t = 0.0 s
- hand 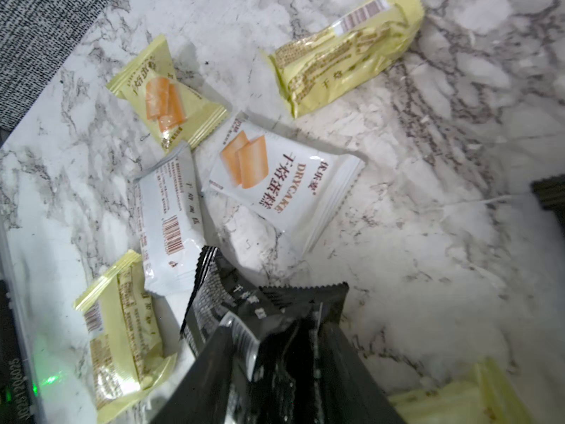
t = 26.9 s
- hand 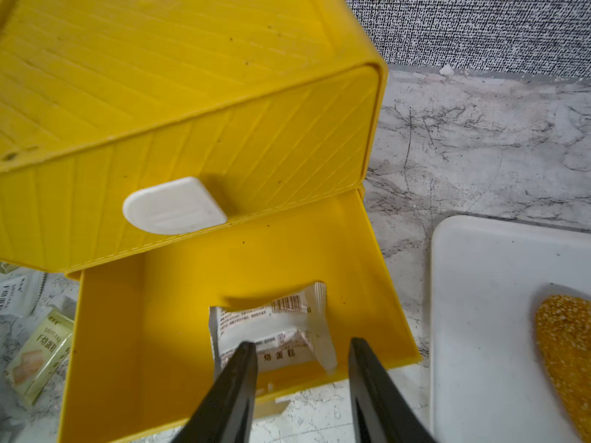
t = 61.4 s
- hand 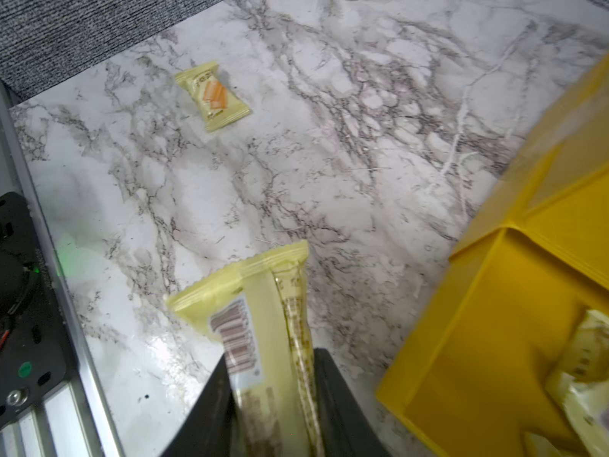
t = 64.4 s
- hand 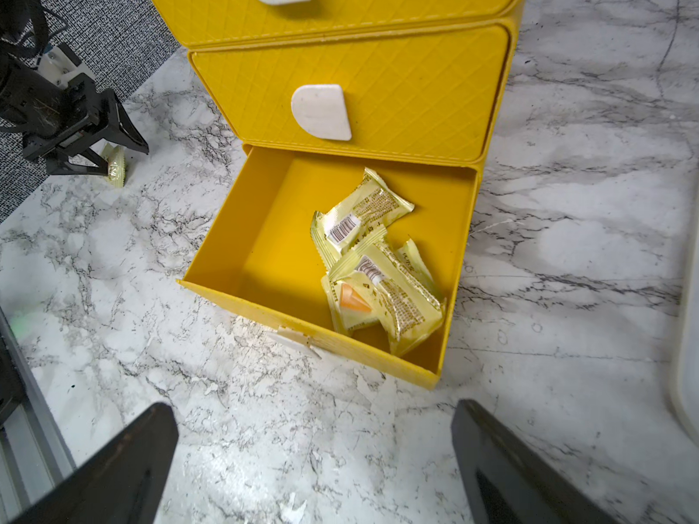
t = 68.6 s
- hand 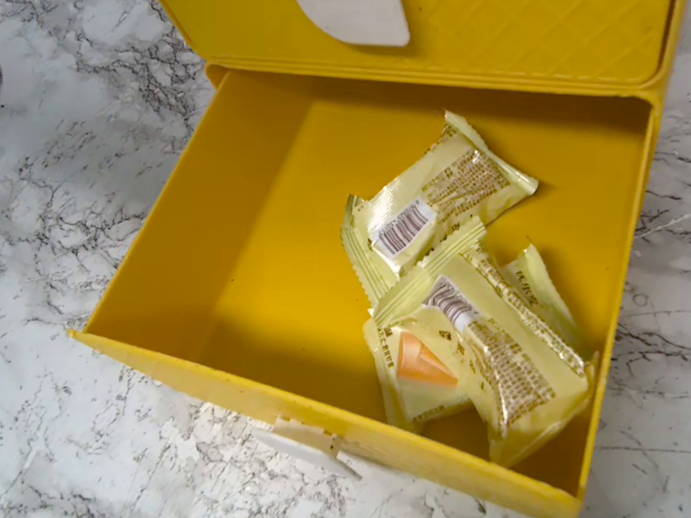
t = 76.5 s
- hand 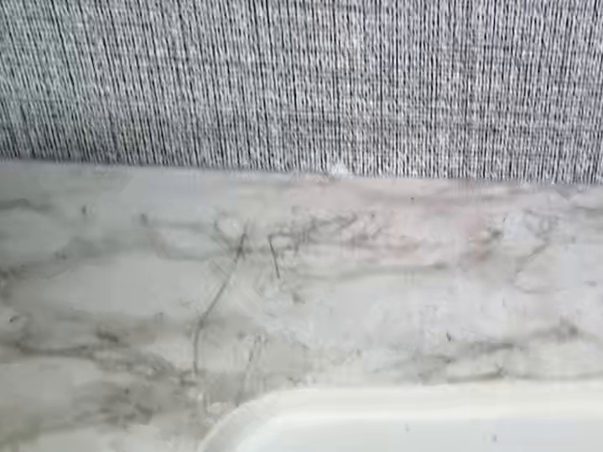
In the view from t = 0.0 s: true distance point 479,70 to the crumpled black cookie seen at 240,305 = 155 millimetres.
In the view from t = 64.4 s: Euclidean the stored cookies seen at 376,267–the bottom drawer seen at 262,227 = 141 millimetres.
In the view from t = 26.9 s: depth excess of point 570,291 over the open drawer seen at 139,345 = 49 millimetres.
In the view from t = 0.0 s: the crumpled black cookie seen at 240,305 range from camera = 97 millimetres.
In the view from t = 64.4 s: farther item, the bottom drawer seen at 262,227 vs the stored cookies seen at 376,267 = The bottom drawer.
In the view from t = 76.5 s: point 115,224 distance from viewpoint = 448 millimetres.
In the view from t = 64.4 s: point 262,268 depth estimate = 274 millimetres.
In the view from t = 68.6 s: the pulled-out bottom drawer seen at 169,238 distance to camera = 245 millimetres.
